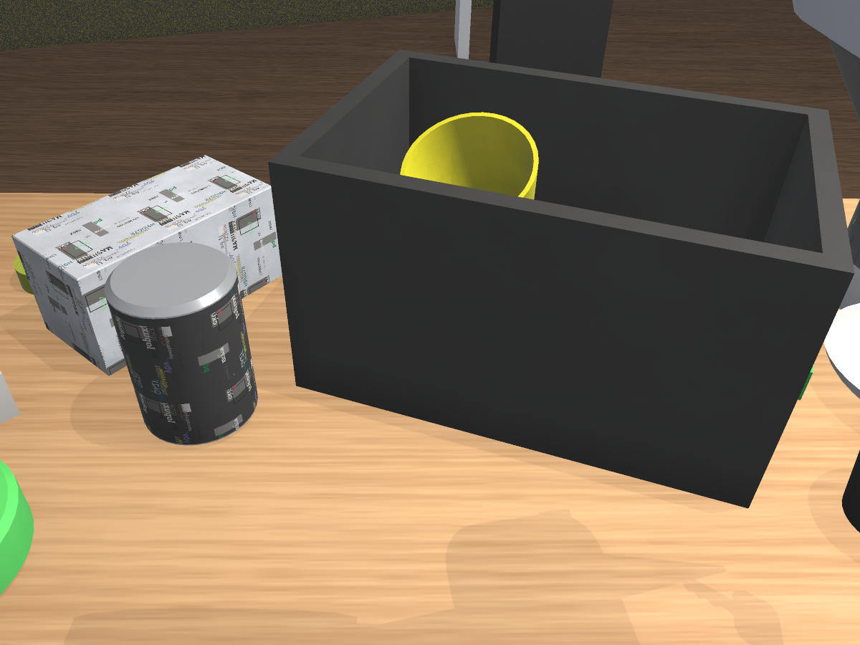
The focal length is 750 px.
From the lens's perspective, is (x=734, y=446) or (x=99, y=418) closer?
(x=734, y=446)

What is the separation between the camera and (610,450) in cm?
45.7

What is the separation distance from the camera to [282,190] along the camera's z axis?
0.424 metres

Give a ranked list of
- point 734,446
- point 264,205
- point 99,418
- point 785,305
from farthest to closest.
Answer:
point 264,205 → point 99,418 → point 734,446 → point 785,305

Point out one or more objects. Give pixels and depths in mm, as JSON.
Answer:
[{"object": "box", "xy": [134, 224], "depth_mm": 526}]

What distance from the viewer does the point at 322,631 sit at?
38.1 centimetres

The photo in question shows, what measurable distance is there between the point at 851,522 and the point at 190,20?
10.038 feet

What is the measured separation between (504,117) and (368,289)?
0.465ft

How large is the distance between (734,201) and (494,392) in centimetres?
23.0

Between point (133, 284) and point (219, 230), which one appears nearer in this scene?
point (133, 284)

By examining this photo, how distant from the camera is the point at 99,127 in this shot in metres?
2.276

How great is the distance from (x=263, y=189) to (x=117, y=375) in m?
0.171

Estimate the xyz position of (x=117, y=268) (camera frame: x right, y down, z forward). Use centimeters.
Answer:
(-18.2, -3.2, 43.7)

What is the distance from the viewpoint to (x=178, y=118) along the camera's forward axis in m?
2.336

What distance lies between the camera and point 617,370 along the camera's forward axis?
0.419 m

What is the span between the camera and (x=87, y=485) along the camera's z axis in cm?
45.1

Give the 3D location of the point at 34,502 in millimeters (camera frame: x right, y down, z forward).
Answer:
(-232, 106, 440)

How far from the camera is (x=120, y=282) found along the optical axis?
42.7cm
